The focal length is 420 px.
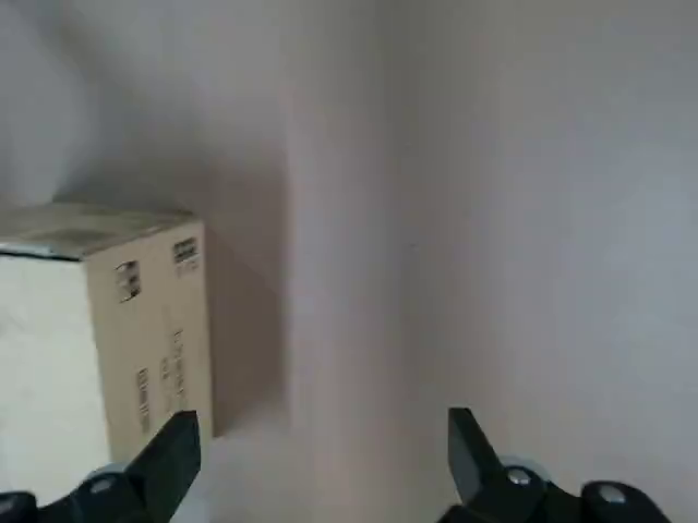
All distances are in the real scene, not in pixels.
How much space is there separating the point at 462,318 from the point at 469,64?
28.4 cm

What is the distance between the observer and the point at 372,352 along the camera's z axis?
54.5cm

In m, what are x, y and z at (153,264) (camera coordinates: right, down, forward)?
(-0.209, 0.001, 0.446)

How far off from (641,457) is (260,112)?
0.622m

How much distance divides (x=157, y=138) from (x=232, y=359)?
0.305 m

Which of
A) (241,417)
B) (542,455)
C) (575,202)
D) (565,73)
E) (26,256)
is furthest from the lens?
(241,417)

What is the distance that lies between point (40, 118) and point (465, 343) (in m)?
0.615

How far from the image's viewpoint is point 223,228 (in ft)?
1.764

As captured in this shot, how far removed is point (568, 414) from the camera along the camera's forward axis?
0.518m

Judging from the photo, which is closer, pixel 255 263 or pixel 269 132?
pixel 269 132

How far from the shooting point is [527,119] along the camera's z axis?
441 millimetres

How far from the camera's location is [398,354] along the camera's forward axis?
0.539 metres

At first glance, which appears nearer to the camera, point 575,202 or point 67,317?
point 67,317

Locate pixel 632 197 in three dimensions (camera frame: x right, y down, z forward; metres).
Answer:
(0.297, -0.069, 0.442)

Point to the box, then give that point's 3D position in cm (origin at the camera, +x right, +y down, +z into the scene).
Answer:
[142, 327], at (-21.7, 6.7, 43.7)

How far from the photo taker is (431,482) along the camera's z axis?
0.581 m

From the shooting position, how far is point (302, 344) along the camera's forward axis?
1.841ft

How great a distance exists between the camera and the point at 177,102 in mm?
506
